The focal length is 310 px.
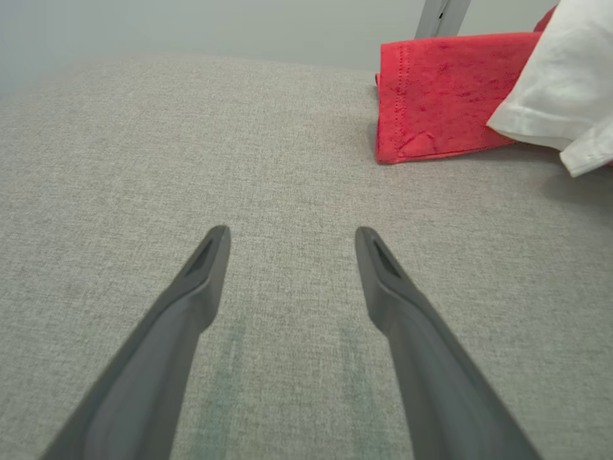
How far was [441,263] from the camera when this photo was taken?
17.3cm

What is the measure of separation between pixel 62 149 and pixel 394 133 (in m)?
0.233

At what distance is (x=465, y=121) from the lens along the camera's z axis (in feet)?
0.709

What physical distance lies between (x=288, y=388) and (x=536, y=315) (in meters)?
0.126

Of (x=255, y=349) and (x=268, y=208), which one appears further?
(x=268, y=208)

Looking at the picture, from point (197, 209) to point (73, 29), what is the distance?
2.274 feet

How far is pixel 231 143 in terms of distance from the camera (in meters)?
0.222

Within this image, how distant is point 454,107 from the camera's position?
8.27 inches

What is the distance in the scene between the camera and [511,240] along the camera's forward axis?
18.8 centimetres

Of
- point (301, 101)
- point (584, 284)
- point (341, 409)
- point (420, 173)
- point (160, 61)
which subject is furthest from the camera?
point (160, 61)

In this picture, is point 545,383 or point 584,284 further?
point 584,284

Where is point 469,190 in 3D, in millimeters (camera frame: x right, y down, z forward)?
(109, -27, 214)

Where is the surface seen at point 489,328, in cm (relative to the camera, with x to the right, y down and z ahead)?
(8.6, 4.6, 15.2)

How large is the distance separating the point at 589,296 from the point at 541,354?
0.168 feet

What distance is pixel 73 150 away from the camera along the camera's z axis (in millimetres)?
205

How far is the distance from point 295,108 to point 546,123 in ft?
0.586

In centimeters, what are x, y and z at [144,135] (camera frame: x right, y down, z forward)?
(-12.0, -7.1, 22.2)

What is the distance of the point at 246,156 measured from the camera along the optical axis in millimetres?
214

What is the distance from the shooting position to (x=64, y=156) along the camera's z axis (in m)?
0.200

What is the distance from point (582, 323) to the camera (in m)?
0.159

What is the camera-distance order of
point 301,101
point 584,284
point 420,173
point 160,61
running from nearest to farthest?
point 584,284 < point 420,173 < point 301,101 < point 160,61

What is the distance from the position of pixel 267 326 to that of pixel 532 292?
0.451ft
